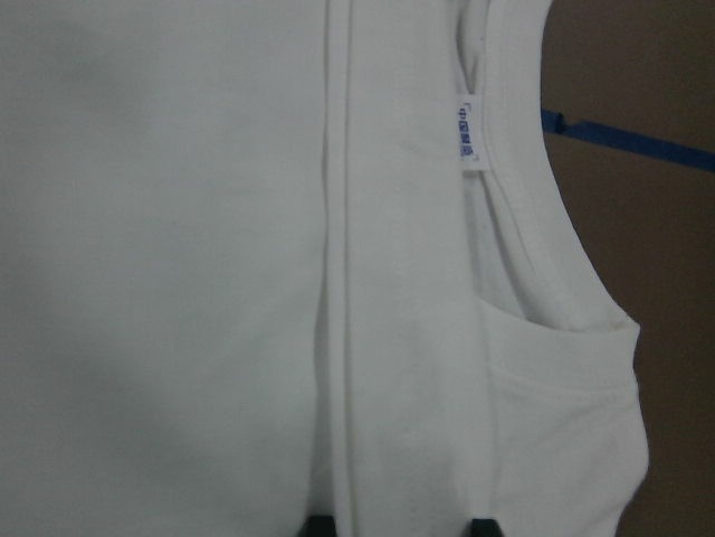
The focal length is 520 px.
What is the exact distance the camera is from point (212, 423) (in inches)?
5.95

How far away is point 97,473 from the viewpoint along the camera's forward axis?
140mm

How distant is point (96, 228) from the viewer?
0.491 feet

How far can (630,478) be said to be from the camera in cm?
19.6

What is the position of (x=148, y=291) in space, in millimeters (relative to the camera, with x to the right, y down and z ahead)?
(-62, 7, 151)

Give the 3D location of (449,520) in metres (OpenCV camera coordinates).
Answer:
(0.028, 0.077, 0.157)

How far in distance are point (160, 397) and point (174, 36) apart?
0.113 meters

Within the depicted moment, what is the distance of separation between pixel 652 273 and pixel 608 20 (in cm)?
12.4

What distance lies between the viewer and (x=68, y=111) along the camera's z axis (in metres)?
0.153

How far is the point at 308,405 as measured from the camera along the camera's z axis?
15.8 cm

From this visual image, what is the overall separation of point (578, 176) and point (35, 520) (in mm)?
222

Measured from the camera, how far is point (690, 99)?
0.839 feet

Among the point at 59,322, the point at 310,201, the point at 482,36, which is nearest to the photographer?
the point at 59,322

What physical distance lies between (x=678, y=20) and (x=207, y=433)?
0.298 meters

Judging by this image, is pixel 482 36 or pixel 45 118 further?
pixel 482 36

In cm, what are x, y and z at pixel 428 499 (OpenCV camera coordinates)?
(2.1, 7.0, 15.6)

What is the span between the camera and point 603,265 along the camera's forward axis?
0.214 metres

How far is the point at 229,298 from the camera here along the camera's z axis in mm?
159

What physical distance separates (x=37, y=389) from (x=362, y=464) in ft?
0.304

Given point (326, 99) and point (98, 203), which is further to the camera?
point (326, 99)

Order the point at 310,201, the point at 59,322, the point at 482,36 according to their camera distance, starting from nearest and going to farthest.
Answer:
1. the point at 59,322
2. the point at 310,201
3. the point at 482,36

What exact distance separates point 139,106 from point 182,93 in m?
0.014

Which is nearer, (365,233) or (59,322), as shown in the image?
(59,322)
